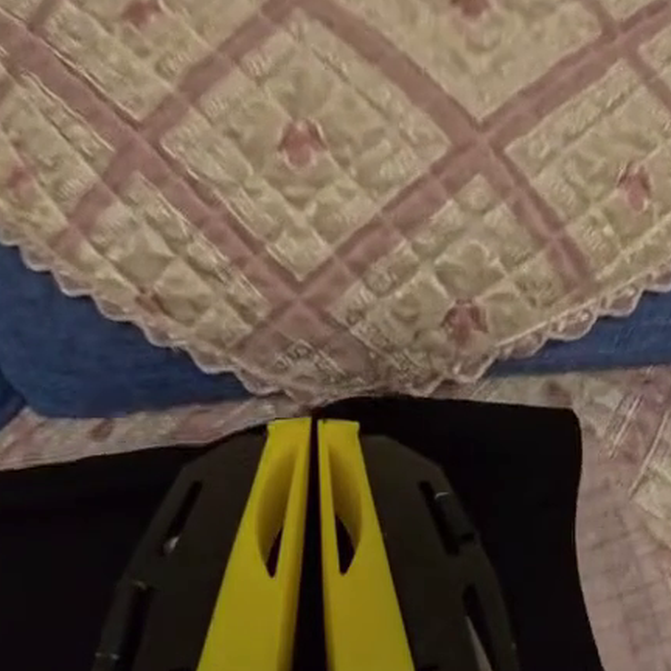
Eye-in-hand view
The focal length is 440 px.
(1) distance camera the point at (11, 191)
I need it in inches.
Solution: 17.4 inches
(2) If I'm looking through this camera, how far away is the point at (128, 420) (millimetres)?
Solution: 625 millimetres
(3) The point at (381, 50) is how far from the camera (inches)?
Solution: 15.1 inches
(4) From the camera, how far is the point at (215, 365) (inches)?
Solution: 19.0 inches
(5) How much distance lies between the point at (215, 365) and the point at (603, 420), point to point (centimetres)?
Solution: 49.1 centimetres
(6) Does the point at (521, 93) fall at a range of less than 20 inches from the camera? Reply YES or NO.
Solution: YES
